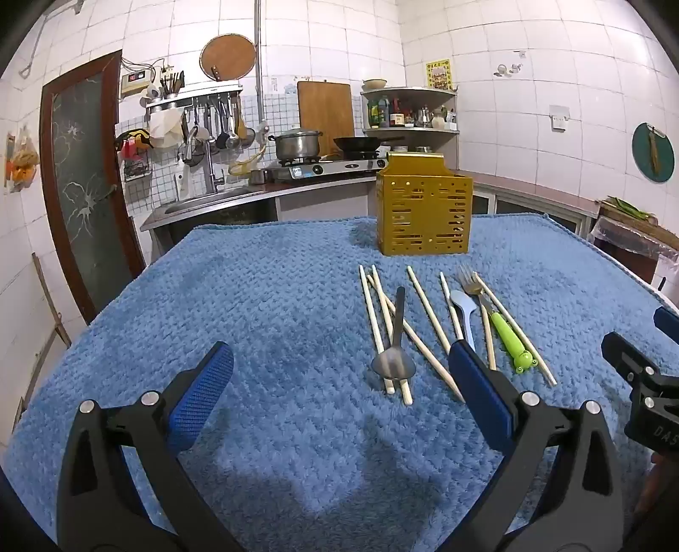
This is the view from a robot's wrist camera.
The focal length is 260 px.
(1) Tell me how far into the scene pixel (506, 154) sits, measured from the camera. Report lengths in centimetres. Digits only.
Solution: 142.3
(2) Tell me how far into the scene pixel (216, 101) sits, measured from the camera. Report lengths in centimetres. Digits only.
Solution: 118.1
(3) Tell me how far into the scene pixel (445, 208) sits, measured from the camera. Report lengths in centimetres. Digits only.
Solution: 38.3
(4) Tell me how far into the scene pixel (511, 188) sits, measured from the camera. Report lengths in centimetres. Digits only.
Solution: 106.5
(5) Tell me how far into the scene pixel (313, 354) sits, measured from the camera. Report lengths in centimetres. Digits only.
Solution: 23.3
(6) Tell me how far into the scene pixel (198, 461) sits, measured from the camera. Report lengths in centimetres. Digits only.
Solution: 12.9
